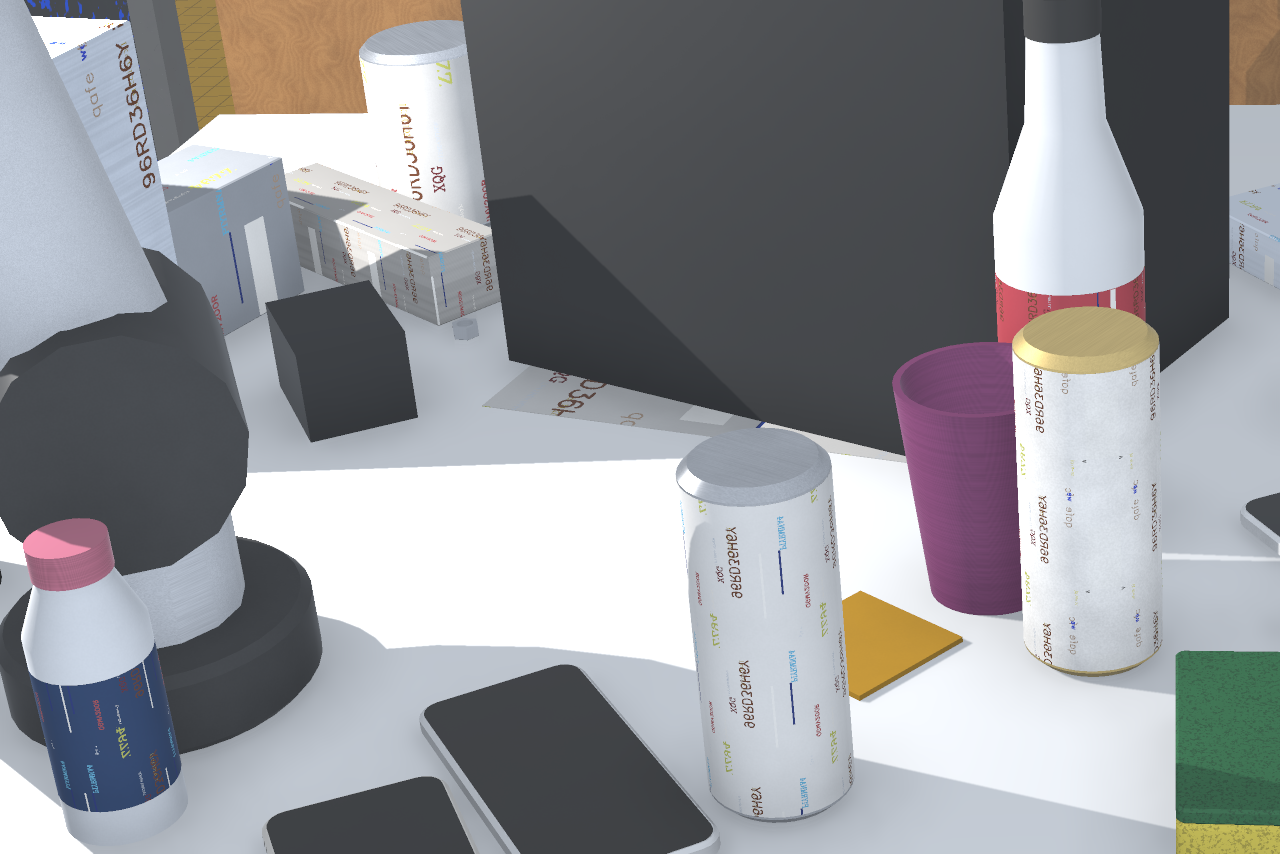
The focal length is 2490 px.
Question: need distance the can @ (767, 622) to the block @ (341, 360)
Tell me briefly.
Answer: It's about 41.1 centimetres.

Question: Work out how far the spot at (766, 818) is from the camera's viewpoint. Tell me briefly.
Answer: Depth: 87.9 centimetres.

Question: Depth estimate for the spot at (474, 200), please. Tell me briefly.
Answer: Around 143.3 centimetres.

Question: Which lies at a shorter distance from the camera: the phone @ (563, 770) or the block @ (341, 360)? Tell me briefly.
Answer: The nearer one is the phone.

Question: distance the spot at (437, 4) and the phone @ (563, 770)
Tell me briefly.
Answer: About 86.7 centimetres, straight-line.

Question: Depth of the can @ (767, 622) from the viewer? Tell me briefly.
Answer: Somewhere near 84.4 centimetres.

